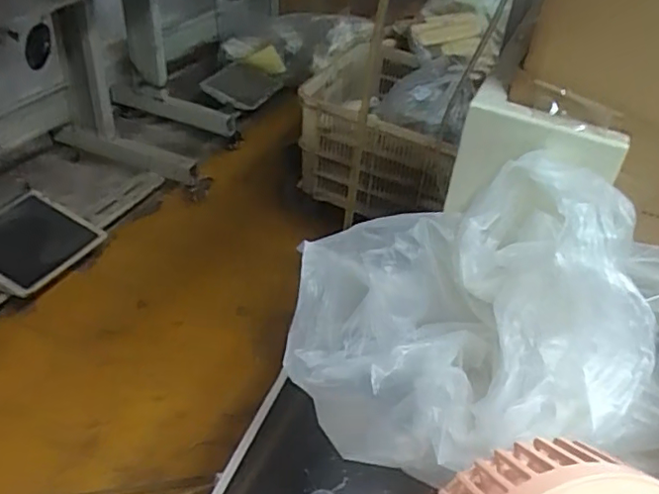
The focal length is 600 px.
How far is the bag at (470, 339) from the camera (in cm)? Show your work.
Endpoints: (289, 330), (656, 330)
Real size ≈ 21.7 cm
Size in pixels = 656 - 289 = 367 px
Distance from the camera = focal length × real size / size in pixels = 600 × 21.7 / 367 = 35.5 cm
